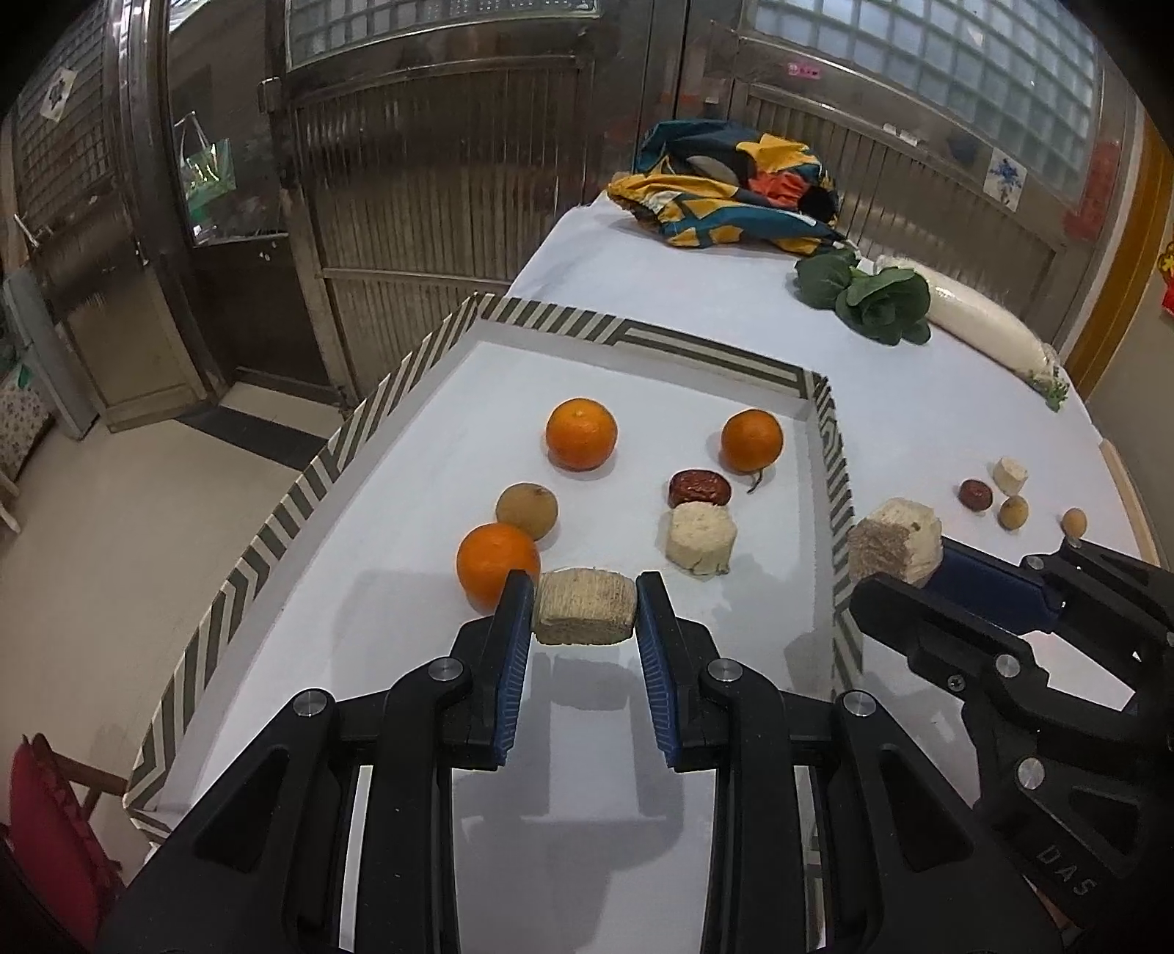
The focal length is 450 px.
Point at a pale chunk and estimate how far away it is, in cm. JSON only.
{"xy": [588, 607], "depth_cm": 10.4}
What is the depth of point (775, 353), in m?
0.31
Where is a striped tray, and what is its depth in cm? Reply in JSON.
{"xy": [629, 359], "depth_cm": 26.5}
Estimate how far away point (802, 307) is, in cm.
36.9
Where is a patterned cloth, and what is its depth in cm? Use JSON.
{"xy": [706, 180], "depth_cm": 40.8}
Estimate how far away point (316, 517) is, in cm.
17.2
